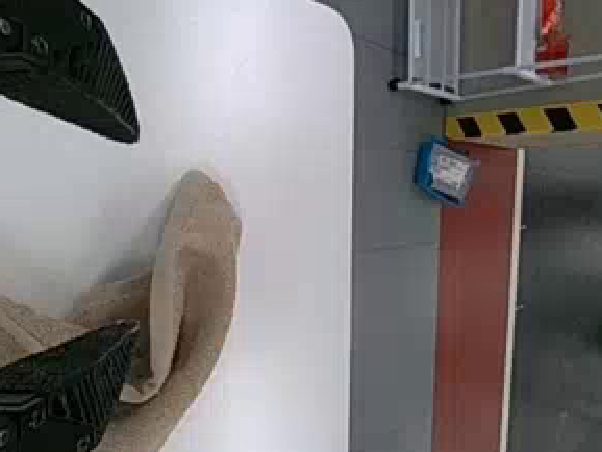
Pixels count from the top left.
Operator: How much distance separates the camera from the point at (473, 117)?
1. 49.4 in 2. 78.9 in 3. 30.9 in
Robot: 2
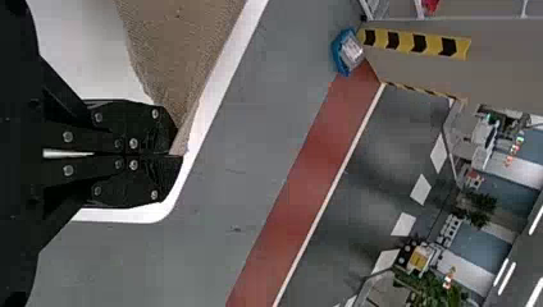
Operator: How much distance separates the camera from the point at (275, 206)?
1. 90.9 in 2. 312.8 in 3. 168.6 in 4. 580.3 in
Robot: 1
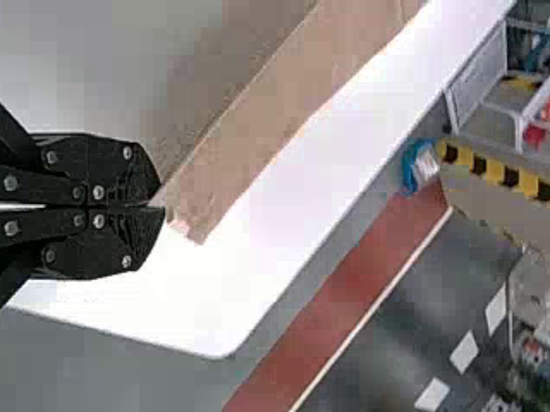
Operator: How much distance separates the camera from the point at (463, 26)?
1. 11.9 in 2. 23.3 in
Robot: 2
